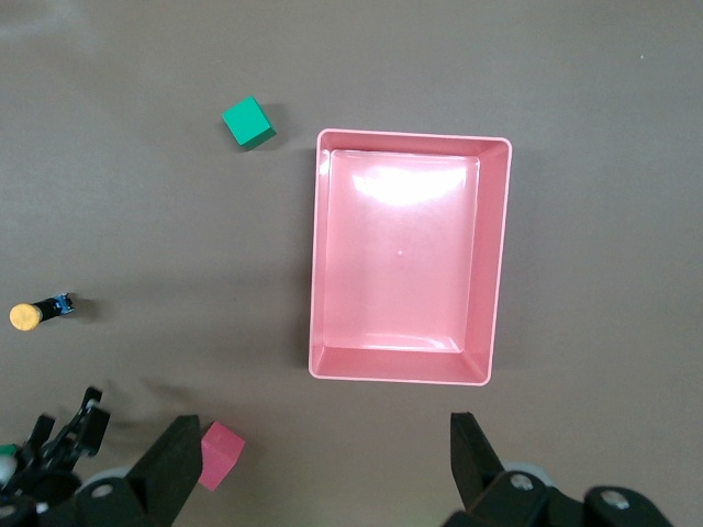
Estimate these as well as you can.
[request] Estimate the distance from the camera to the spot at <68, 265>. Answer in m. Return JSON.
[reply] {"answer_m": 0.651}
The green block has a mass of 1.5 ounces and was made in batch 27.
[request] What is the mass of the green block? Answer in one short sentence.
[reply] The green block has a mass of 1.5 ounces.
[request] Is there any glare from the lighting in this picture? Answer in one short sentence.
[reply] Yes, a bright reflection shows on the shiny floor of the tray.
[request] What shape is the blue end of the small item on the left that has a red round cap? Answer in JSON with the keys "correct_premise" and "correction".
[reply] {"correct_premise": false, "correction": "The round cap on the small item at the left is yellow, not red."}
[request] Depth reading at the pink bin at <319, 253>, in m? Return JSON.
[reply] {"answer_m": 0.600}
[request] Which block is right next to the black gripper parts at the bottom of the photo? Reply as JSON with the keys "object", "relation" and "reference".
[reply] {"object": "pink block", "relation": "next to", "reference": "black gripper parts"}
[request] What distance is the spot at <625, 334> from the camera at, in m? Return JSON.
[reply] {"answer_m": 0.653}
